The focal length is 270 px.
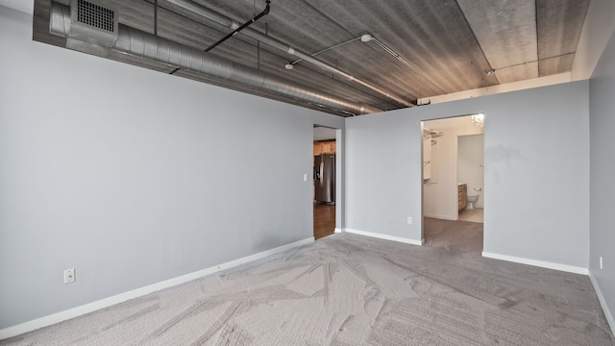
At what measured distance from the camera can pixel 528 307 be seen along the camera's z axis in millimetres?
2514

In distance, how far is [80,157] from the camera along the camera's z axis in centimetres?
242

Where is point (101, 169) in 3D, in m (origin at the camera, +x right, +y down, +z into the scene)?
(-1.94, -0.03, 2.54)

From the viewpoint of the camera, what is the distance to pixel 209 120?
3.33 meters

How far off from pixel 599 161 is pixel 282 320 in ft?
11.3

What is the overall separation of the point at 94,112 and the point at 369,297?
3.16 m

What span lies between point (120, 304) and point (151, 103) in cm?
202

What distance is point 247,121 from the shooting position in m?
3.76

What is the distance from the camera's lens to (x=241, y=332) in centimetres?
213

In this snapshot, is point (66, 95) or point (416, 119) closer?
point (66, 95)

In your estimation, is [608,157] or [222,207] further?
[222,207]

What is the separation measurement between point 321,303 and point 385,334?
685 mm

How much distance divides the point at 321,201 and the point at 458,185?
445 cm

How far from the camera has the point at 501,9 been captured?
292 centimetres

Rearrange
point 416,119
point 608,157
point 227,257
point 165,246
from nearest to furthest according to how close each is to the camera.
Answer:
point 608,157, point 165,246, point 227,257, point 416,119

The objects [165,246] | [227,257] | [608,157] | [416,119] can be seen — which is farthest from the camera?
[416,119]

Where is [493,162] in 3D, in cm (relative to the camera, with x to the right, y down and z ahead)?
(269, -15, 390)

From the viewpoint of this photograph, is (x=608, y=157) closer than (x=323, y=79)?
Yes

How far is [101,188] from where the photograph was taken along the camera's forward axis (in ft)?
8.35

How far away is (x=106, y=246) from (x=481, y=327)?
3398 mm

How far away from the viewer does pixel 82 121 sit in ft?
7.97

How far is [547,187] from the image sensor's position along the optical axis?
3531mm

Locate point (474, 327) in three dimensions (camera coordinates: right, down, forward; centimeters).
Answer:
(135, 125, 218)
